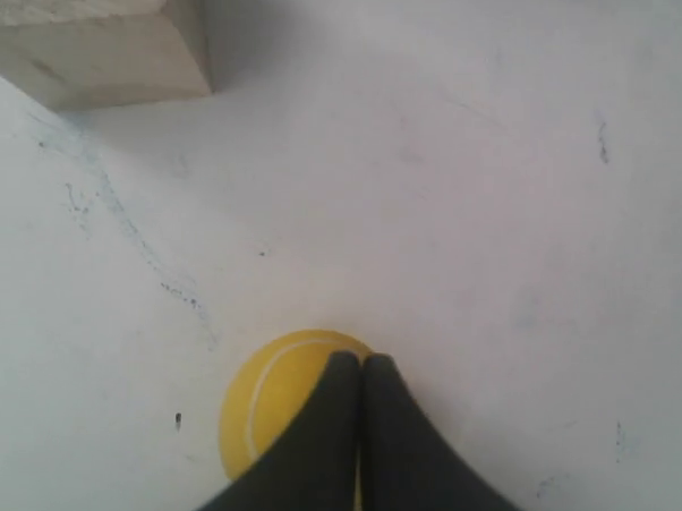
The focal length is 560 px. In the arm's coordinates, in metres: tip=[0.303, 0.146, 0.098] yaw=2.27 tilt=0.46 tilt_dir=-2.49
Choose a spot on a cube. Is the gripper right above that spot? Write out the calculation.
Cube: pixel (76, 53)
Going straight down, the gripper lands at: (348, 355)
Error right in the picture ≈ -0.084 m
Error up in the picture ≈ 0.093 m
Picture right, in the arm's axes = (cos(yaw), sin(yaw)) = (cos(2.27), sin(2.27)) = (-0.644, 0.765)
Picture up, in the arm's axes = (-sin(yaw), cos(yaw)) = (-0.765, -0.644)
Move = error right * picture right + error up * picture up = -0.084 * (-0.644, 0.765) + 0.093 * (-0.765, -0.644) = (-0.017, -0.124) m
Goal = tip + move = (0.303, 0.146) + (-0.017, -0.124) = (0.286, 0.022) m
Length of the move = sqrt((-0.017)^2 + (-0.124)^2) = 0.125 m
Lined up (within 0.02 m)? 0.125 >= 0.02, so no
